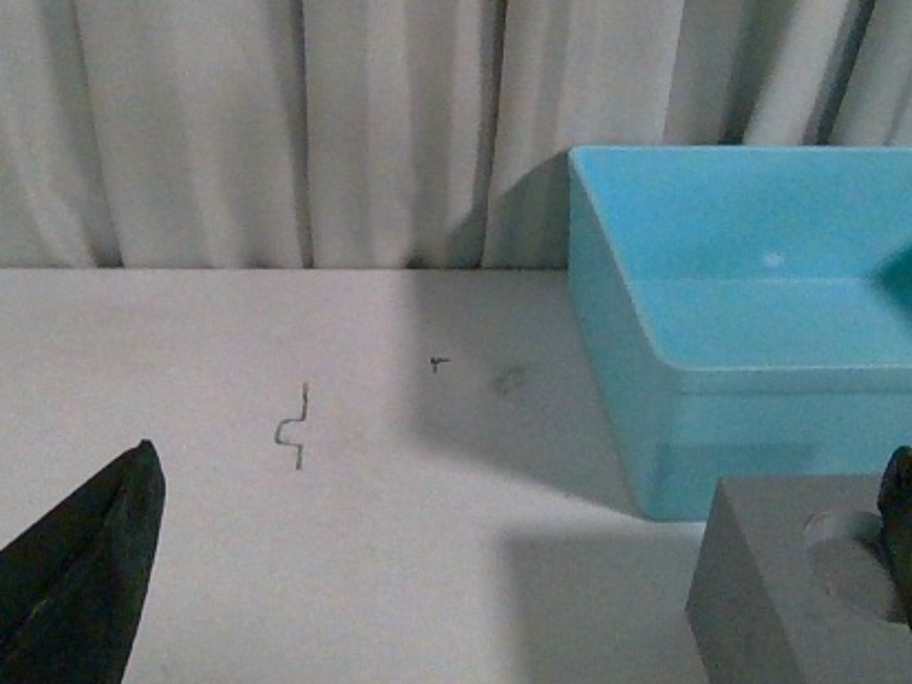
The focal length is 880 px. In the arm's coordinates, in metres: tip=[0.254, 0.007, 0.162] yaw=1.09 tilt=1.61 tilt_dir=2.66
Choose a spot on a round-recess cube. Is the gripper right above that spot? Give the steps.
Round-recess cube: pixel (802, 645)
Spot straight below the gripper: below the picture
Gap right in the picture ≈ 0.120 m
Gap up in the picture ≈ 0.113 m
Picture right, in the arm's axes = (cos(yaw), sin(yaw)) = (cos(1.09), sin(1.09)) = (0.462, 0.887)
Picture up, in the arm's axes = (-sin(yaw), cos(yaw)) = (-0.887, 0.462)
Move = gap right × picture right + gap up × picture up = 0.120 × (0.462, 0.887) + 0.113 × (-0.887, 0.462) = (-0.045, 0.159) m
Goal = tip + move = (0.254, 0.007) + (-0.045, 0.159) = (0.209, 0.166) m
Distance to move = √((-0.045)² + 0.159²) = 0.165 m
Lined up (within 0.02 m)? 0.165 ≥ 0.02, so no
